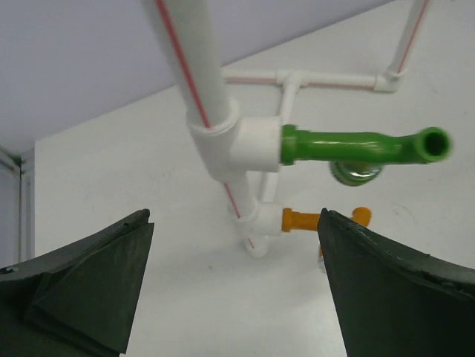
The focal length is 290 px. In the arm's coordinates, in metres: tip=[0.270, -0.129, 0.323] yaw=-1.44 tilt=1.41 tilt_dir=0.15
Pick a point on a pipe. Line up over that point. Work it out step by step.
Pipe: pixel (426, 146)
Going straight down, the gripper lands at: (270, 303)
Gap right in the image ≈ 0.107 m
Gap up in the image ≈ 0.037 m
Image right, in the arm's axes = (cos(yaw), sin(yaw)) = (cos(-1.44), sin(-1.44)) = (0.130, -0.991)
Image up, in the arm's axes = (-sin(yaw), cos(yaw)) = (0.991, 0.130)
Move = gap right × image right + gap up × image up = 0.107 × (0.130, -0.991) + 0.037 × (0.991, 0.130) = (0.051, -0.101) m
Target = tip + move = (0.270, -0.129) + (0.051, -0.101) = (0.321, -0.230) m
Length of the move = √(0.051² + (-0.101)²) = 0.113 m
Lined up before moving (within 0.02 m)? 0.113 ≥ 0.02, so no
